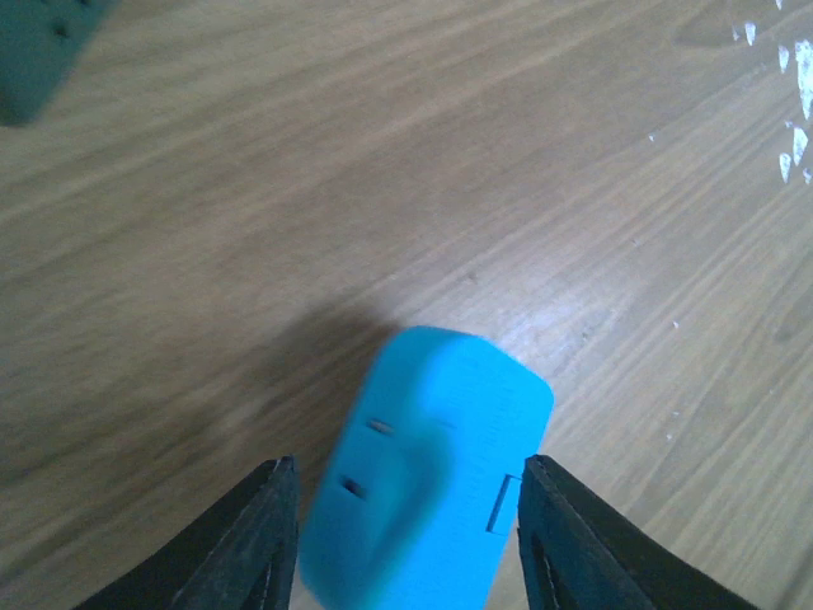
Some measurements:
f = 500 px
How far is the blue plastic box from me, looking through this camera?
9.7 cm.
